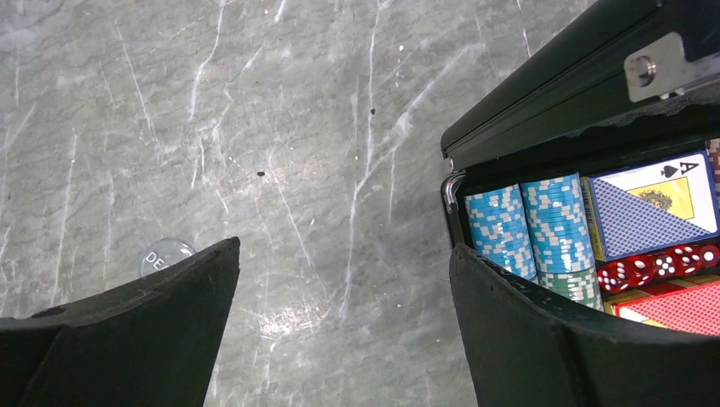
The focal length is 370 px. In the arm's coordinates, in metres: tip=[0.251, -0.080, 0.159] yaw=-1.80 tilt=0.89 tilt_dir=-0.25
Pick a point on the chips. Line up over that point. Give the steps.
Chips: pixel (535, 220)
Going straight down, the gripper lands at: (346, 228)
Error right in the picture ≈ 0.137 m
Error up in the picture ≈ 0.008 m
Picture right, in the arm's axes = (cos(yaw), sin(yaw)) = (cos(-1.80), sin(-1.80)) = (-0.227, -0.974)
Picture up, in the arm's axes = (-sin(yaw), cos(yaw)) = (0.974, -0.227)
Move = error right × picture right + error up × picture up = 0.137 × (-0.227, -0.974) + 0.008 × (0.974, -0.227) = (-0.023, -0.135) m
Target = tip + move = (0.251, -0.080) + (-0.023, -0.135) = (0.228, -0.215) m
Length of the move = √((-0.023)² + (-0.135)²) = 0.137 m
Lined up already (within 0.02 m)? 0.137 ≥ 0.02, so no
